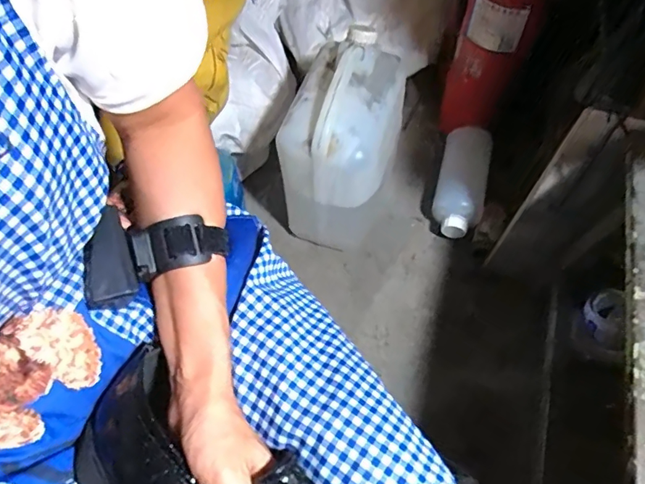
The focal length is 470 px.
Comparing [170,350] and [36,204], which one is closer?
[36,204]

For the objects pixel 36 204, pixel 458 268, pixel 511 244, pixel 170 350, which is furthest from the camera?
pixel 458 268

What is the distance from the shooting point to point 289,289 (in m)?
0.41

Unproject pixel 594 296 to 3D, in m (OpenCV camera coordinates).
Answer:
(0.392, 0.078, 0.678)

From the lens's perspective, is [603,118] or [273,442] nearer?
[273,442]

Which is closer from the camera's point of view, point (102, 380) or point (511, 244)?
point (102, 380)

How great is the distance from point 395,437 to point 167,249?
0.20m

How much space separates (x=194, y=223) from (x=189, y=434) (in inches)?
5.50

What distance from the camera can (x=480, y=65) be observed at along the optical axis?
2.693 feet

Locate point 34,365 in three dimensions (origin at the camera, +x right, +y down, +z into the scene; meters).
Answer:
(-0.182, 0.078, 0.297)

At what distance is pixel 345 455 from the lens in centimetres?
29.5

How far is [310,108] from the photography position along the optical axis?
68.9cm

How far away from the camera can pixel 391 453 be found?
0.29 m

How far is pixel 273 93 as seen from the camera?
34.18 inches

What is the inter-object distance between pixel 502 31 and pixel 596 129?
0.30 m

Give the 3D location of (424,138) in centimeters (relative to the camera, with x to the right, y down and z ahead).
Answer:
(20.9, -21.2, 96.6)

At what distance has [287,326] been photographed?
0.36m

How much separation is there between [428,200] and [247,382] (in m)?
0.67

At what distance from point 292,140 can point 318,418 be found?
451 mm

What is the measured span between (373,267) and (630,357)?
0.49m

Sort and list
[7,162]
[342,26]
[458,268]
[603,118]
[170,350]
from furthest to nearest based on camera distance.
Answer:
1. [342,26]
2. [458,268]
3. [603,118]
4. [170,350]
5. [7,162]

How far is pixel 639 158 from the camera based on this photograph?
509 millimetres

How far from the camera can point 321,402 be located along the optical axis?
1.038 feet
